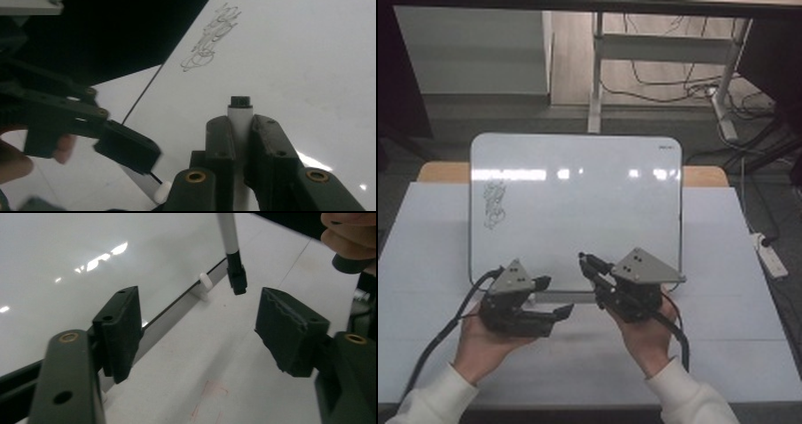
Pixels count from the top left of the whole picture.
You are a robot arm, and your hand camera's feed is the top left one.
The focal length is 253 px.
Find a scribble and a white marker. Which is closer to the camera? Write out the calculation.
Scribble: at (210, 36), depth ≈ 31.7 cm
White marker: at (240, 114), depth ≈ 11.1 cm
Depths: 11.1 < 31.7
Answer: white marker
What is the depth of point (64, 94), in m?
0.18
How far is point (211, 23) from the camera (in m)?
0.33
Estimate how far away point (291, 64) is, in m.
0.25
